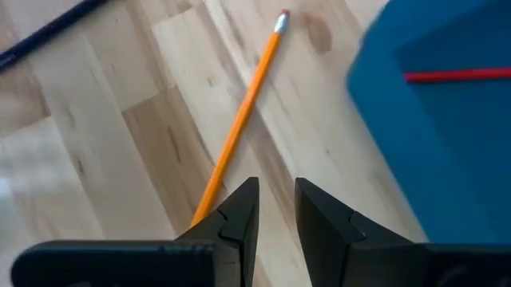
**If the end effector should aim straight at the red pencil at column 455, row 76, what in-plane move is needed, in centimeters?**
Right 13.6 cm / up 3.9 cm

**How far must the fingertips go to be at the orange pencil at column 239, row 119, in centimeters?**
Roughly 8.3 cm

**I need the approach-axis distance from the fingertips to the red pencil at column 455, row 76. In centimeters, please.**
Roughly 9.9 cm

